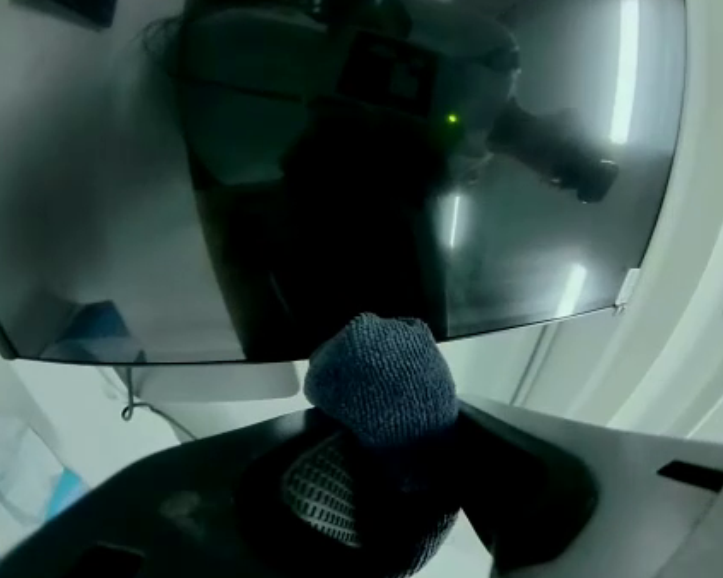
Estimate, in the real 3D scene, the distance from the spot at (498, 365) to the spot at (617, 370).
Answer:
45.7 centimetres
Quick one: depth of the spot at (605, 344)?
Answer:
54.1 centimetres
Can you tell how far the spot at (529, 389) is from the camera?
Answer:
87.3 centimetres
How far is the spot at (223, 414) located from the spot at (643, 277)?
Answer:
119.9 centimetres
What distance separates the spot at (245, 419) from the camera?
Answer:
71.8 centimetres
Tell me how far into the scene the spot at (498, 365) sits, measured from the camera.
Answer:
78.4 centimetres
